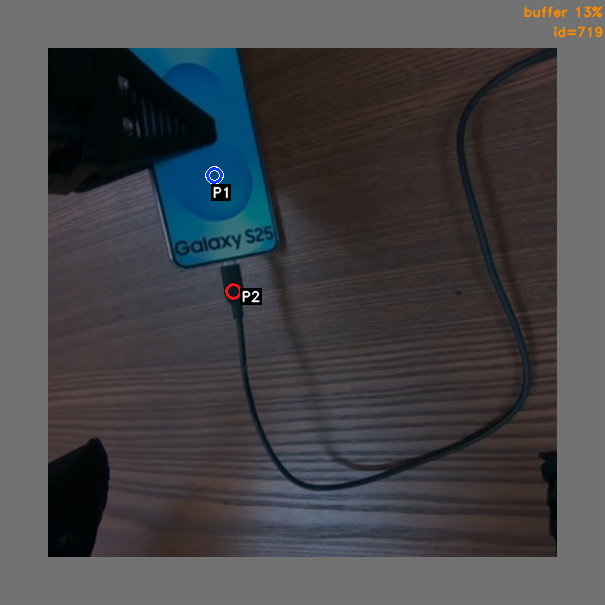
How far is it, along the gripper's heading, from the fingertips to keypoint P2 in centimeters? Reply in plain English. 21.8 centimetres along the approach axis.
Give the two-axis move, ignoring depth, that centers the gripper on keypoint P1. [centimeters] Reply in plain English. Go 7.6 centimetres to the left and 2.2 centimetres up.
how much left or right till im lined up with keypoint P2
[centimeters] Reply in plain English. 6.7 centimetres to the left, roughly.
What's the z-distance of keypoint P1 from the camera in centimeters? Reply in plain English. Roughly 29.5 centimetres from the viewpoint.
